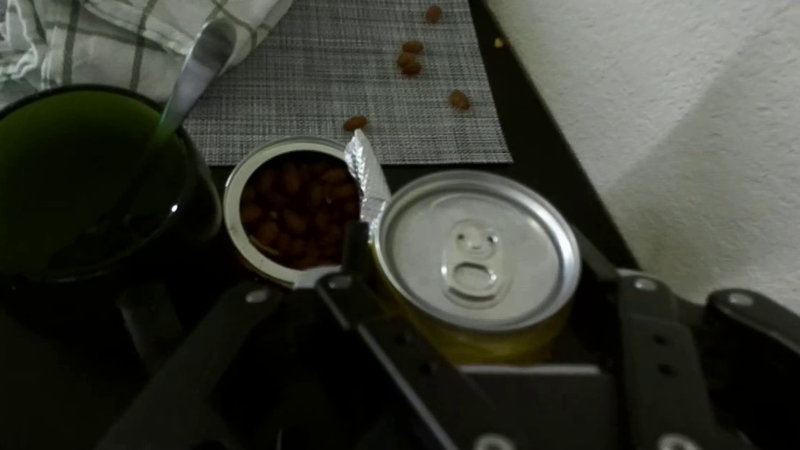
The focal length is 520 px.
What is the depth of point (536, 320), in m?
0.13
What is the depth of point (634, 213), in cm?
36.1
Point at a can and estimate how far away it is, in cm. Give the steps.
Location: (475, 245)
Endpoints: (404, 187), (554, 337)
Size in pixels = √((554 − 404)² + (337 − 187)²) = 212 px
True size ≈ 6.0 cm
Depth = focal length × true size / size in pixels = 520 × 6.0 / 212 = 14.7 cm
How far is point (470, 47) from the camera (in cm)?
43.3
